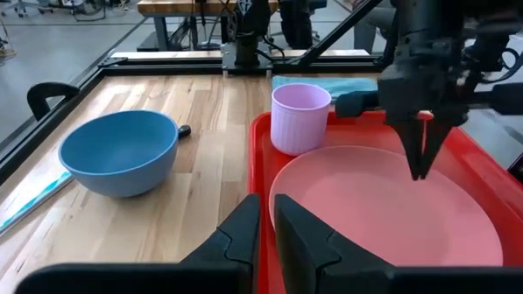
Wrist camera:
Need the left-right offset of the bowl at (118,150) wrt the fingertips. Tell me briefly. -> 8.1in left, more or less.
Side offset from my fingertips to the tray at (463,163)? Tell me briefly. -> About 12.5in right, I think.
Is the gripper going to be short of the bowl even after moving 6.3in in the direction it points? -> Yes.
